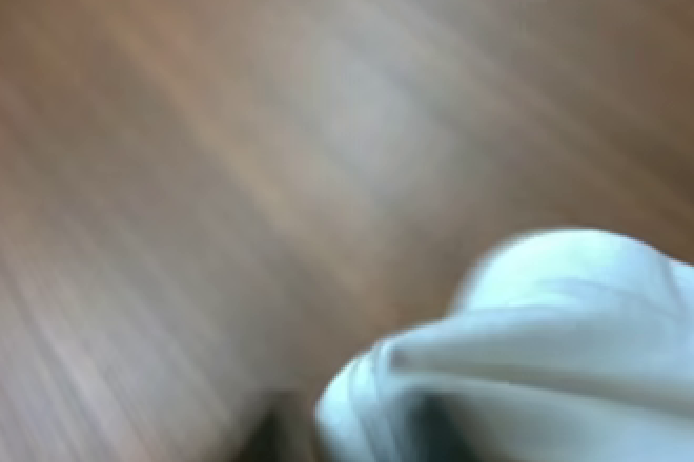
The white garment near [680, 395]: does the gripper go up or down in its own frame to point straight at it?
Down.

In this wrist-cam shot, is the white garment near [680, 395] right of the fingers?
Yep.

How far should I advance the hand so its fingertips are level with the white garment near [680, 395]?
About 0.129 metres.

